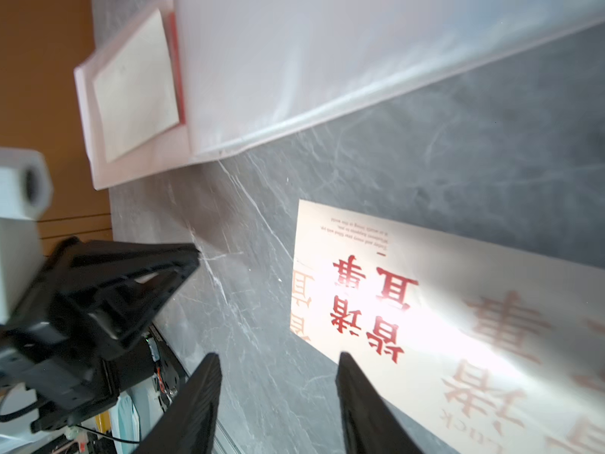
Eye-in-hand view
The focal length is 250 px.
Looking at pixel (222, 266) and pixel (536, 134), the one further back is pixel (222, 266).
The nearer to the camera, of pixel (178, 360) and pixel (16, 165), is pixel (16, 165).
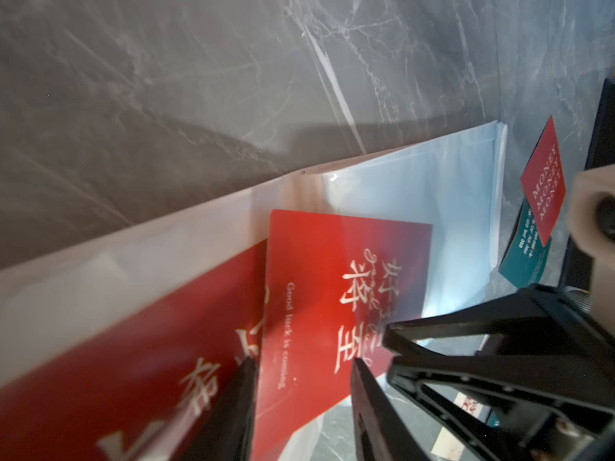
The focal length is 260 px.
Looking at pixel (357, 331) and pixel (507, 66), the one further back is pixel (507, 66).
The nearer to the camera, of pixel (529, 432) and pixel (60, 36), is pixel (60, 36).
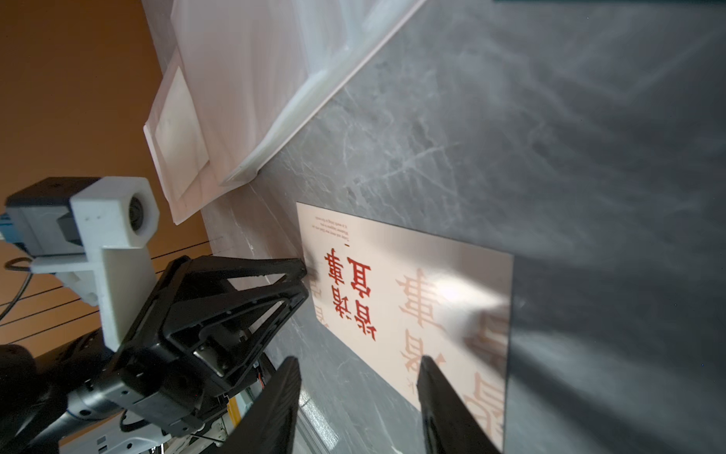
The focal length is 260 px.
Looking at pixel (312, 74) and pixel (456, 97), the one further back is pixel (312, 74).
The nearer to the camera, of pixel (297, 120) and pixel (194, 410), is pixel (297, 120).
